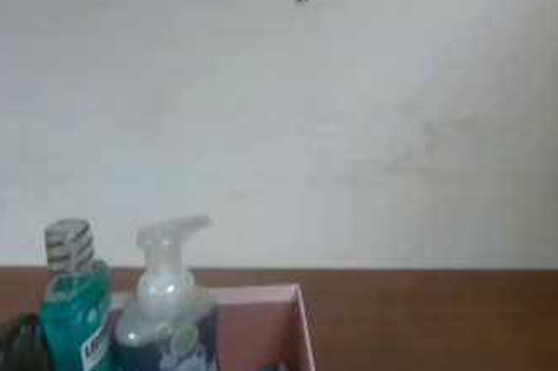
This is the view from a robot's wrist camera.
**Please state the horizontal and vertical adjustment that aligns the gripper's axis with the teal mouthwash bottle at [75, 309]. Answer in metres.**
0.167 to the left; 0.194 down

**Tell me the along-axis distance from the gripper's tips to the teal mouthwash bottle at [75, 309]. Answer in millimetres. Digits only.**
225

